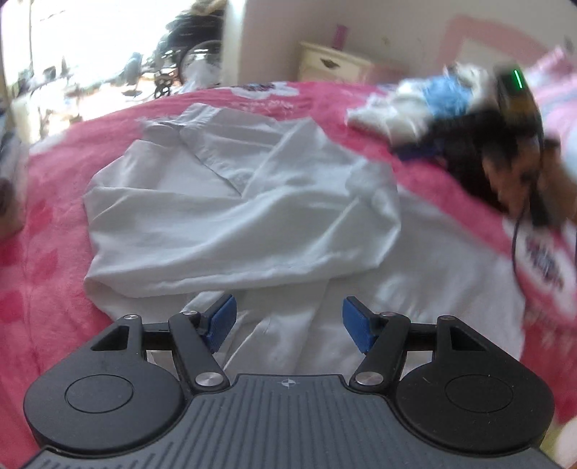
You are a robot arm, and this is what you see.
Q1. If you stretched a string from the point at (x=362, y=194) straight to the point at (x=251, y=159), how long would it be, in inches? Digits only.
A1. 6.7

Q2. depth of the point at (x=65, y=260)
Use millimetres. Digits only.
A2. 227

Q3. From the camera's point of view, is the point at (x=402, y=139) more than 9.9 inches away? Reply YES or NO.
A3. YES

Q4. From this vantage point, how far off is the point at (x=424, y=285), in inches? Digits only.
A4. 10.5

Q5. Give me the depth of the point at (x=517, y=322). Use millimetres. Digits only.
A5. 241

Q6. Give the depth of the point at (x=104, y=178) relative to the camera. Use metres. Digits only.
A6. 0.306

